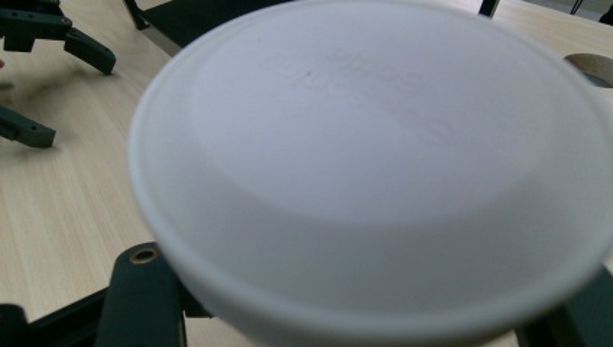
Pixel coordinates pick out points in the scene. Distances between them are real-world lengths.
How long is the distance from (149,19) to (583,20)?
42.8 cm

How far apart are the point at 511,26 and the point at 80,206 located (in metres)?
0.388

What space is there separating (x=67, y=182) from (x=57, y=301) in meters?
0.083

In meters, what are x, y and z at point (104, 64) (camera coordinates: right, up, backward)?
(-0.178, 0.097, -0.277)

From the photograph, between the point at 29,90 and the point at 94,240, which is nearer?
the point at 94,240

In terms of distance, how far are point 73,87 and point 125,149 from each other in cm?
11.1

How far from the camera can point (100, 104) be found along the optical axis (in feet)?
0.842

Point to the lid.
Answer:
(376, 165)

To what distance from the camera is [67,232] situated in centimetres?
17.9

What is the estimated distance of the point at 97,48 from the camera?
0.878ft

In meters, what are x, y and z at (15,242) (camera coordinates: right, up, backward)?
(-0.163, -0.039, -0.175)

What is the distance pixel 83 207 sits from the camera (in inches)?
7.47

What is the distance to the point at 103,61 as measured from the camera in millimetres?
274

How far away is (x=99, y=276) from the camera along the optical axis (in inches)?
6.34

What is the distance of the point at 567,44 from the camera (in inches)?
10.93

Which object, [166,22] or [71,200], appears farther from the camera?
[166,22]

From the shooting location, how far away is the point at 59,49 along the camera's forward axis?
320 millimetres
